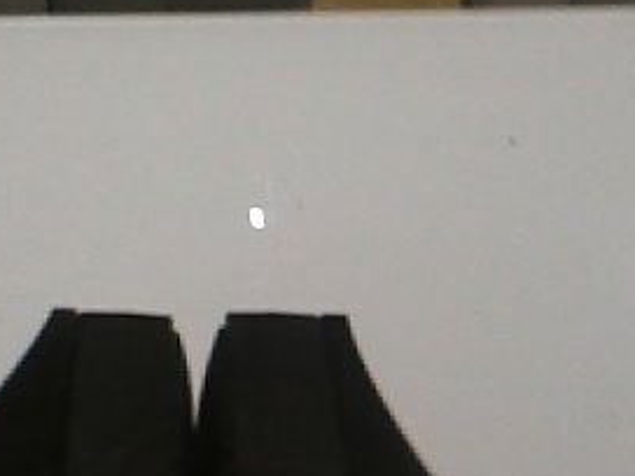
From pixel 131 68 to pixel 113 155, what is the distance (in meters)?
0.109

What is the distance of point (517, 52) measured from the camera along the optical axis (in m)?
0.868

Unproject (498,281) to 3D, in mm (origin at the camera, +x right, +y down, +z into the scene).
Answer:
(100, 23, 657)

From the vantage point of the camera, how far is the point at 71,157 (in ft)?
2.357

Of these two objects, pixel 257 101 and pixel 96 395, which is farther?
pixel 257 101

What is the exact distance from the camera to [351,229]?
26.85 inches

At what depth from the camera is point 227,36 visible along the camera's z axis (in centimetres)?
85.9

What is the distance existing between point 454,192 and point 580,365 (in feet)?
0.505

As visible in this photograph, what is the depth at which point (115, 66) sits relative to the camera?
2.659 ft

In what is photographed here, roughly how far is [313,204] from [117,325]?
1.933ft

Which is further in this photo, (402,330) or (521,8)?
(521,8)

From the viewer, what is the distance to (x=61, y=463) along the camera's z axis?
9.0 cm

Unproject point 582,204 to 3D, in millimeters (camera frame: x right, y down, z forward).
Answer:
(160, -22, 723)

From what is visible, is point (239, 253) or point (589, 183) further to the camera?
point (589, 183)

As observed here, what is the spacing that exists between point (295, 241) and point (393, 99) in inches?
7.09

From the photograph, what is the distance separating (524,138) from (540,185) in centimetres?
5.4

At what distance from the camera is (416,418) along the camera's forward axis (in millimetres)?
568

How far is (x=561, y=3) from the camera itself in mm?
1056

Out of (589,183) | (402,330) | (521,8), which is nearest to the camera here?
(402,330)

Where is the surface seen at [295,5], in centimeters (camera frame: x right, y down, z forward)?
(-2.0, -21.7, 106.1)

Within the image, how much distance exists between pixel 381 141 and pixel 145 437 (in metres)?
0.674

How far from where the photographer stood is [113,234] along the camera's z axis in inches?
26.01

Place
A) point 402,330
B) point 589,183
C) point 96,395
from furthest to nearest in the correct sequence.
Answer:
1. point 589,183
2. point 402,330
3. point 96,395
